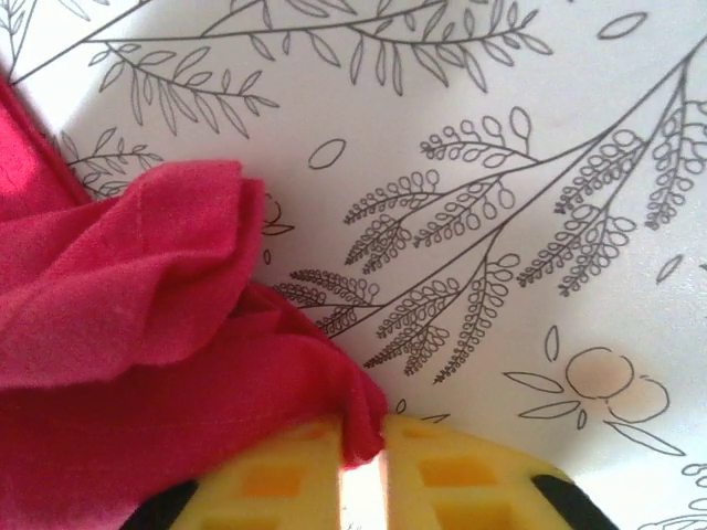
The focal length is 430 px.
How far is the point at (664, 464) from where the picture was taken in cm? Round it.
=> About 8 centimeters
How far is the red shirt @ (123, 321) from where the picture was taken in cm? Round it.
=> About 7 centimeters
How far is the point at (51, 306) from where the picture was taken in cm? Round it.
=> About 7 centimeters
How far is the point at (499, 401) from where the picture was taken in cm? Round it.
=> About 8 centimeters
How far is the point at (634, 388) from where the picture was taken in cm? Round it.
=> About 7 centimeters
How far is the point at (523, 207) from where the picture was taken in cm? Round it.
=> About 7 centimeters
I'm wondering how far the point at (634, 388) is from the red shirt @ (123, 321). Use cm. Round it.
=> About 8 centimeters
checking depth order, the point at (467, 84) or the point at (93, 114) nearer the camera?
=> The point at (467, 84)
